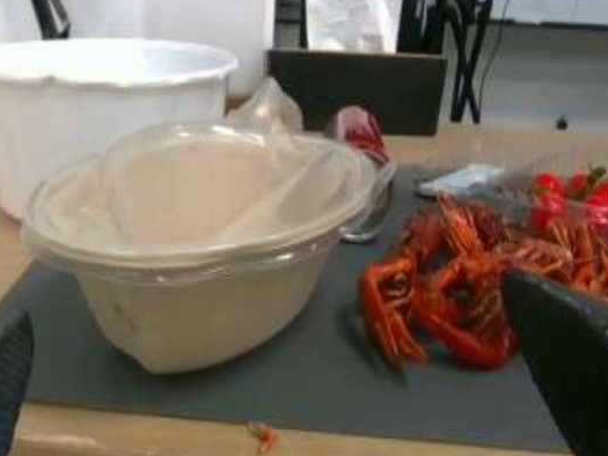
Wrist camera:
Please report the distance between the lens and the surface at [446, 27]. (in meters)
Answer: 2.227 m or so.
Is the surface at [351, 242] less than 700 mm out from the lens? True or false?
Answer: true
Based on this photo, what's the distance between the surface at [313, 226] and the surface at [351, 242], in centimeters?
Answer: Best guess: 18.2 cm.
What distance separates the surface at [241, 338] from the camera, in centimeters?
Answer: Estimated at 27.7 cm.
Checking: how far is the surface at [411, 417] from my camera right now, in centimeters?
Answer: Estimated at 26.9 cm.
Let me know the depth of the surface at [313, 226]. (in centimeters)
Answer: About 25.8 cm.
